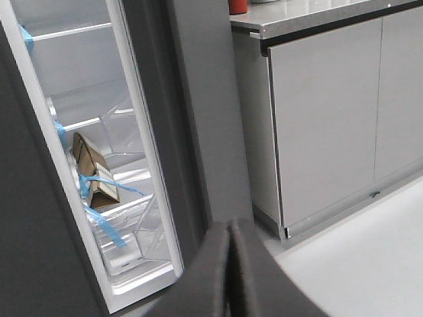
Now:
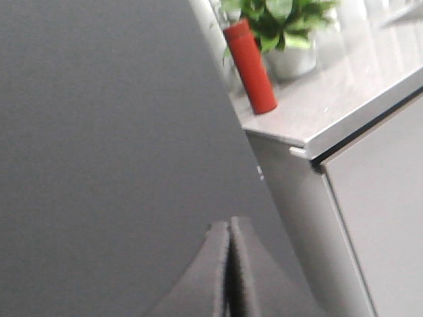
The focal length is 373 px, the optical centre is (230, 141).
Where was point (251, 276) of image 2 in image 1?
on the gripper
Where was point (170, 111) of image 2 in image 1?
out of view
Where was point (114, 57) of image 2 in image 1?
out of view
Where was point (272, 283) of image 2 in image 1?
on the gripper
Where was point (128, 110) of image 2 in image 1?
out of view
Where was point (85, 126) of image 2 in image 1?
out of view
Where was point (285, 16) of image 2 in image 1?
out of view
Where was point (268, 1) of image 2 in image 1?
out of view
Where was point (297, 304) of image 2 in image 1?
on the gripper
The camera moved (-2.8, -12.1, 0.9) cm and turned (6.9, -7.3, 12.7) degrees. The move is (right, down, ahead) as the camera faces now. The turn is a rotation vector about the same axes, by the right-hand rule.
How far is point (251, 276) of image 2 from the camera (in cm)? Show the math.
In image 1: it moves with the camera, so can't triangulate
Depth ≈ 8.0 cm
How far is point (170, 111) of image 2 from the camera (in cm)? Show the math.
In image 1: out of view, so can't triangulate
Depth ≈ 46.4 cm
